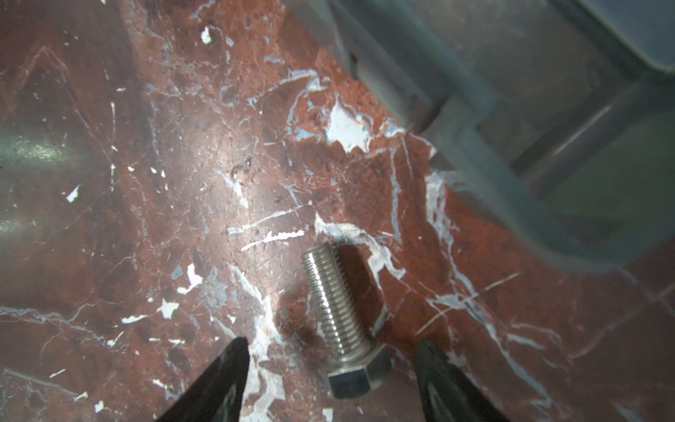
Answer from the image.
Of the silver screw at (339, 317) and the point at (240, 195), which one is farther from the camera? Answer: The point at (240, 195), by depth.
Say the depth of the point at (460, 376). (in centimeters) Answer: Looks like 7.1 cm.
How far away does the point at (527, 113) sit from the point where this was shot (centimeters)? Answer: Roughly 8.2 cm from the viewpoint.
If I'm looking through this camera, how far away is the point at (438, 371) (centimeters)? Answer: 7.3 cm from the camera.
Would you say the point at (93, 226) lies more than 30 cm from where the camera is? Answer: no
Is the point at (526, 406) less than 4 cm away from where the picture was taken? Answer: no
